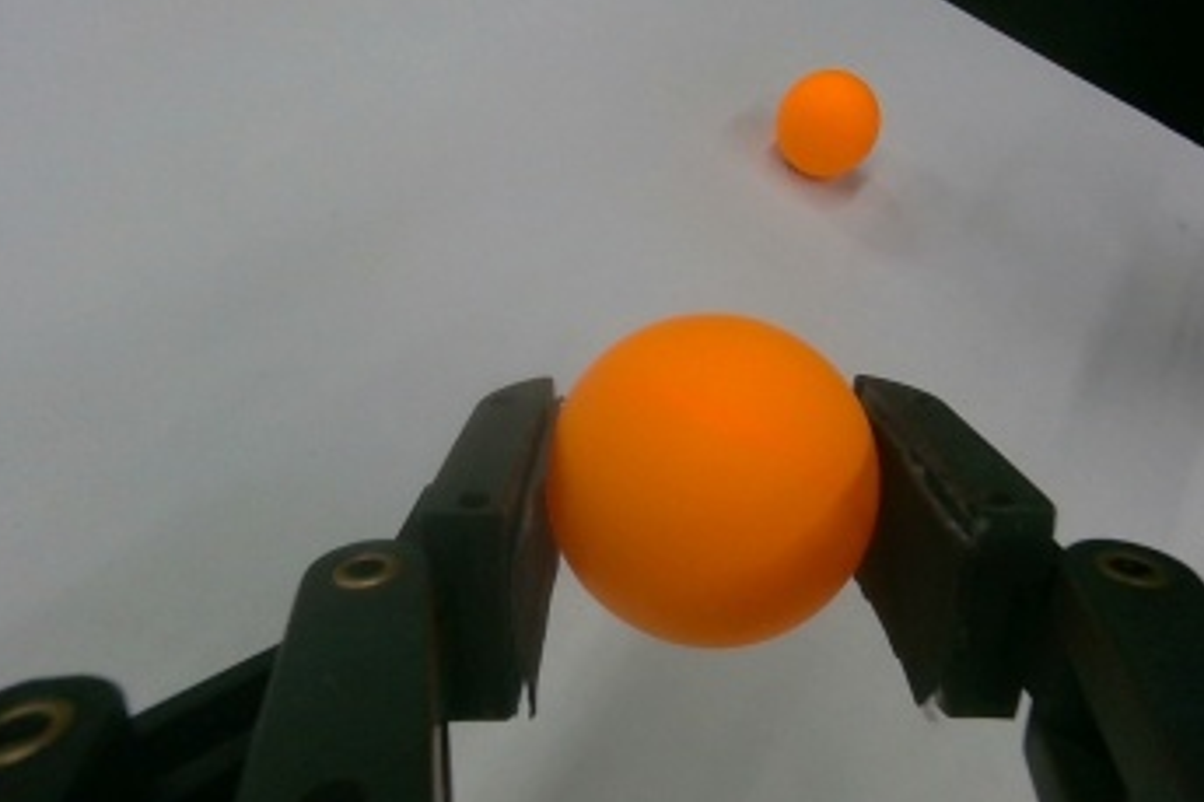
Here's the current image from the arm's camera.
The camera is 183 mm above the tabletop.
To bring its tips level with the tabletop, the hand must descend 90 mm.
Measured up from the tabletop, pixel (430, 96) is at 0 mm.
